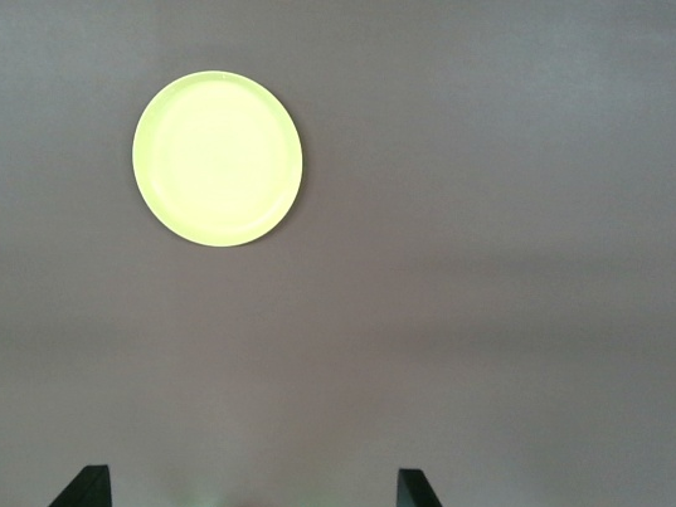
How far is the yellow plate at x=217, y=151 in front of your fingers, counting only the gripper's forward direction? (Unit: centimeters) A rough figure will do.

40 cm

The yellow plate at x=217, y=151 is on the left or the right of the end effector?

Left

